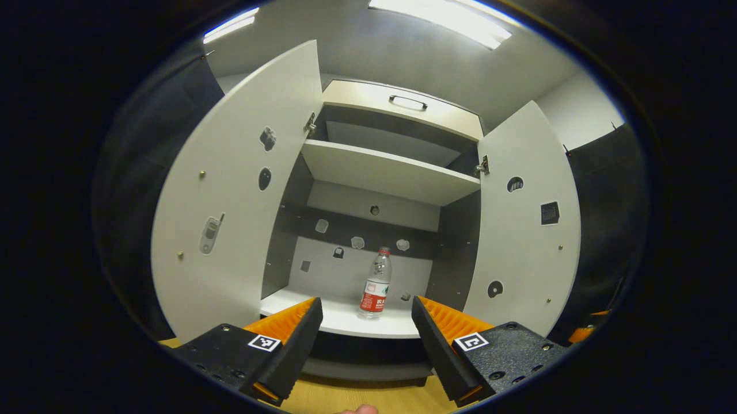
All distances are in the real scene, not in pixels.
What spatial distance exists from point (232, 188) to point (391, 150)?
0.55 metres

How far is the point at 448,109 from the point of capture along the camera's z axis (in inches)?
18.09

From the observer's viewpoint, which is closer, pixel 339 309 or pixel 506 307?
pixel 506 307

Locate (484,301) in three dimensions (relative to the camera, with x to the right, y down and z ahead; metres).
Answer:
(0.244, 0.217, 0.279)

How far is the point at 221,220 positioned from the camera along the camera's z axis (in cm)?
18.4

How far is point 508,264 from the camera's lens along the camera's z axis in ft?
0.85

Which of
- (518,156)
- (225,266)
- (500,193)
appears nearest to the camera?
(225,266)

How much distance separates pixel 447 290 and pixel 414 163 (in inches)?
16.43

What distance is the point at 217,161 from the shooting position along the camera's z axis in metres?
0.15

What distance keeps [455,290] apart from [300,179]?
0.56 metres

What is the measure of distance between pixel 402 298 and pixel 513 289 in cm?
43.1

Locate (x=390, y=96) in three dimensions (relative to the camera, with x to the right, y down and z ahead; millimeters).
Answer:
(69, -384, 450)

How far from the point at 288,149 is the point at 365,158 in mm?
193

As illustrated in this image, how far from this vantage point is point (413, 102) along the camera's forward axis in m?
0.45

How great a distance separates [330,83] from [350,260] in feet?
2.21

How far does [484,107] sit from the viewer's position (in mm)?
1431

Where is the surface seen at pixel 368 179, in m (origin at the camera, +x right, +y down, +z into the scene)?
(0.006, -0.107, 0.563)

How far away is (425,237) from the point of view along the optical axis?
24.76 inches

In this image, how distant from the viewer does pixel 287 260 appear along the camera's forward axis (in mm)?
516

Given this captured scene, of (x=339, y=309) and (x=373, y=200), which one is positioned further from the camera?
(x=373, y=200)

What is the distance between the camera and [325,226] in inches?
24.01

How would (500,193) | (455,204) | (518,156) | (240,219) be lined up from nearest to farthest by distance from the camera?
(240,219)
(518,156)
(500,193)
(455,204)

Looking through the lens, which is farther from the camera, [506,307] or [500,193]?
[500,193]
